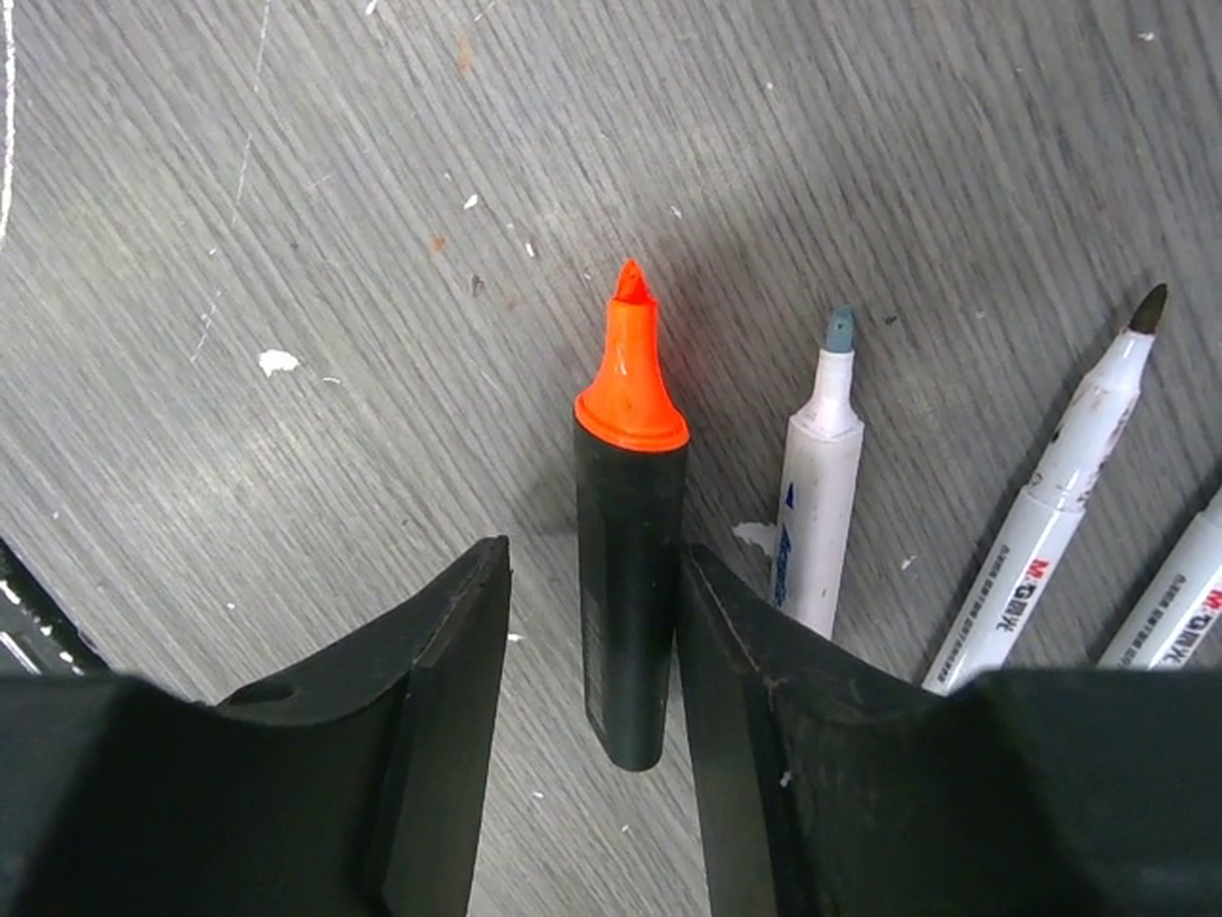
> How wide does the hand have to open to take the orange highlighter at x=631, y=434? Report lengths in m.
~0.02 m
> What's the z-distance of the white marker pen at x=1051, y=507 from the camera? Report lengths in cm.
~12 cm
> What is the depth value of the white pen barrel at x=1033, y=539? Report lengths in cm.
~12 cm
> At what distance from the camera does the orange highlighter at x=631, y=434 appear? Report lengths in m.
~0.12 m
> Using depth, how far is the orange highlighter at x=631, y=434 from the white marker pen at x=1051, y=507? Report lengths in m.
~0.07 m
